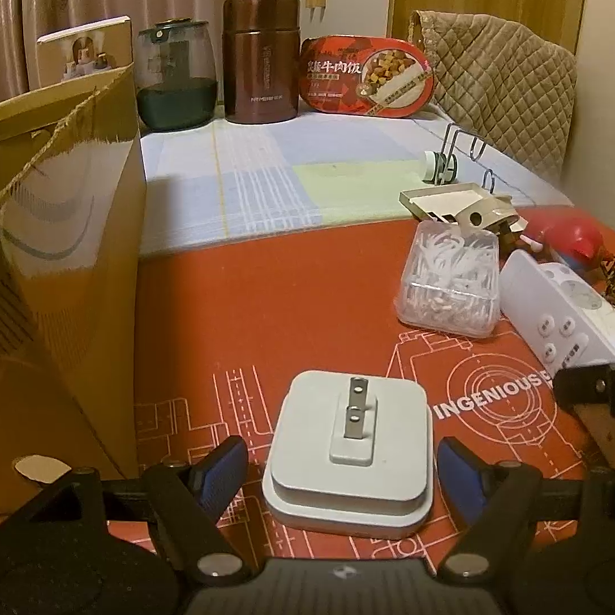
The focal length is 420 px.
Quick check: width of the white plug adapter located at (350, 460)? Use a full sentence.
The real-world width of the white plug adapter located at (350, 460) is close to 6 centimetres.
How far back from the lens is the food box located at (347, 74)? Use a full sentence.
The camera is separated from the food box located at (347, 74) by 55 centimetres.
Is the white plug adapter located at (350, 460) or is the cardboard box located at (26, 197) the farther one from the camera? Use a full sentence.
In this photo, of the white plug adapter located at (350, 460) and the cardboard box located at (26, 197), the more distant one is the white plug adapter.
